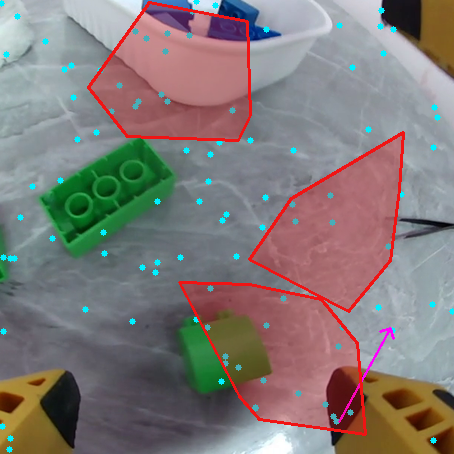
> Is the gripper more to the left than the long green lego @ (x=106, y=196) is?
no
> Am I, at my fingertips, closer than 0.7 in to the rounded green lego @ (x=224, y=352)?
no
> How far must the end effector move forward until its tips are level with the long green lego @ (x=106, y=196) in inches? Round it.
3 in
